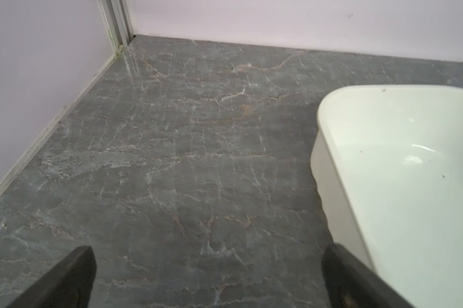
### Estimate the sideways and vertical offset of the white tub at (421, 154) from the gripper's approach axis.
21.6 cm right, then 3.7 cm down.

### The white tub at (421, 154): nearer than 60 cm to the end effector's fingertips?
Yes.

